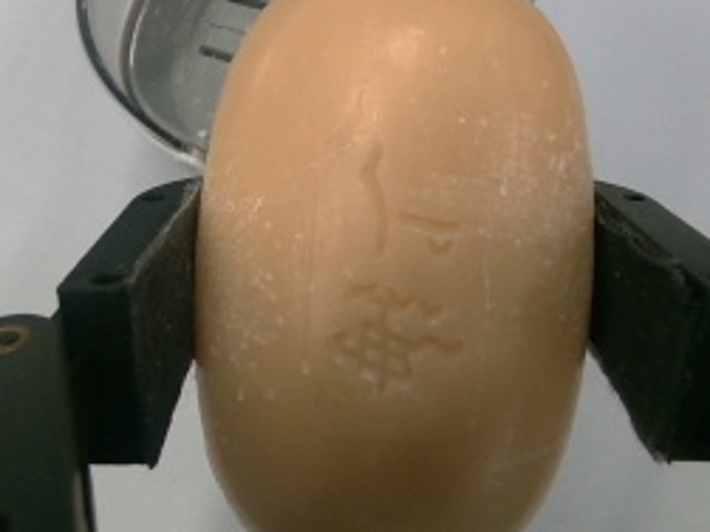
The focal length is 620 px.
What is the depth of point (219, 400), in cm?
8.8
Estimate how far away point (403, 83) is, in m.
0.081
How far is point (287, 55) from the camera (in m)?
0.087
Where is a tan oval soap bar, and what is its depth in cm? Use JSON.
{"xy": [394, 222], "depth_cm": 7.9}
